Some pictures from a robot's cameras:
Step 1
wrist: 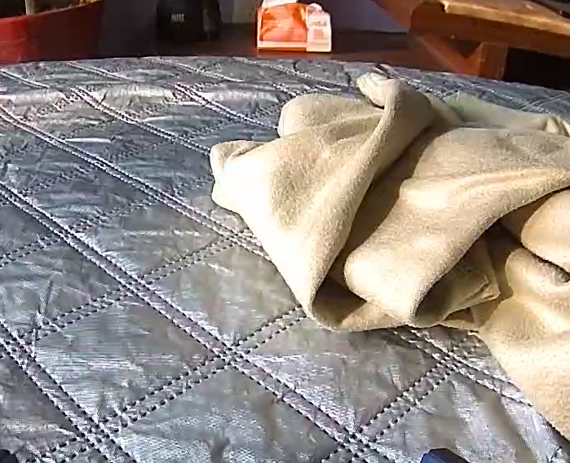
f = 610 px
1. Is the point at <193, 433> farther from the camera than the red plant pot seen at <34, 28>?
No
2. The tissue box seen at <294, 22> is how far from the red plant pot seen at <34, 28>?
42.6 centimetres
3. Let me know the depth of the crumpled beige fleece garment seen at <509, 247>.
19.4 centimetres
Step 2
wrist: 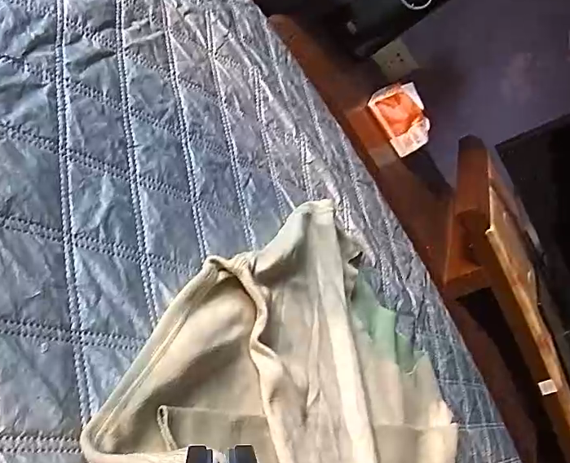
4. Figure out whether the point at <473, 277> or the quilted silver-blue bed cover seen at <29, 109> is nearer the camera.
The quilted silver-blue bed cover seen at <29, 109>
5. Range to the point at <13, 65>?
30.9 centimetres
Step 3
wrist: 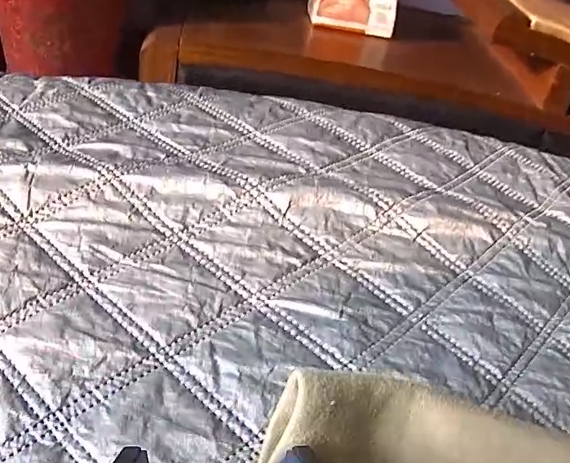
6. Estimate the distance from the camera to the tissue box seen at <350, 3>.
77.7 centimetres
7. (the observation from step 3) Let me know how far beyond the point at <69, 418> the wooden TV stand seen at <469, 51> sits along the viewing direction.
63.0 centimetres
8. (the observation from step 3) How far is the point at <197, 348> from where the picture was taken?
25.3 centimetres
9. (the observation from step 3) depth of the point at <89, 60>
68.0 centimetres
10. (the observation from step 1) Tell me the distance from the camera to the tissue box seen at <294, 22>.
100.0 centimetres
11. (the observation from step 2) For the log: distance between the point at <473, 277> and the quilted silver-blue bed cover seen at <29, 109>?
87.0 centimetres
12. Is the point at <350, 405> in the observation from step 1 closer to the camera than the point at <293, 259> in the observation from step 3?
Yes
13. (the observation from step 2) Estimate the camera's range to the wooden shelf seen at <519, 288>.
107.4 centimetres
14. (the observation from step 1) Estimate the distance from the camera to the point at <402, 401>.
17.3 centimetres
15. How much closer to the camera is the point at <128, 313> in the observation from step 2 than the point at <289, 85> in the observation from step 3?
39.8 centimetres
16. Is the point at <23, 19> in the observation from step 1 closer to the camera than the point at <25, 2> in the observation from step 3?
No
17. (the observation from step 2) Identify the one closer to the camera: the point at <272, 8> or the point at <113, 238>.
The point at <113, 238>
